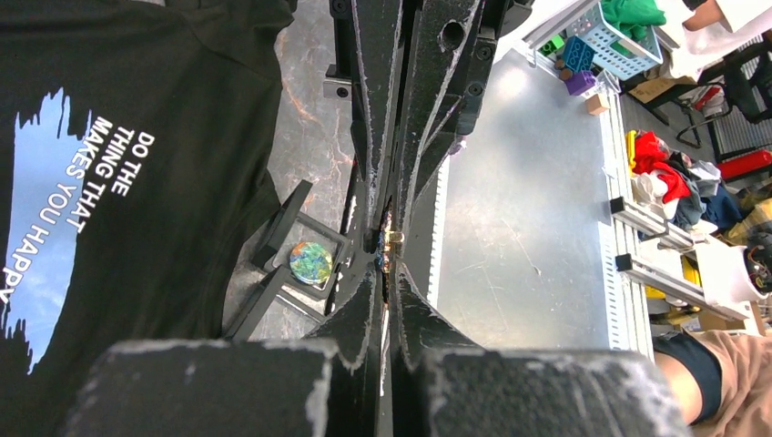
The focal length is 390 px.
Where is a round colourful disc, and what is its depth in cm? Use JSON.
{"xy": [310, 261], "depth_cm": 38.5}
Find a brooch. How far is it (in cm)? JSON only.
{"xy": [390, 238], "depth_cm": 13.9}
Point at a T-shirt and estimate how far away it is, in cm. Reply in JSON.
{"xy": [137, 109], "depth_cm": 35.2}
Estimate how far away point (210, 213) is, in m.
0.35
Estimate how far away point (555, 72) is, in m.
0.78
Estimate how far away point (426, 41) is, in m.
0.14
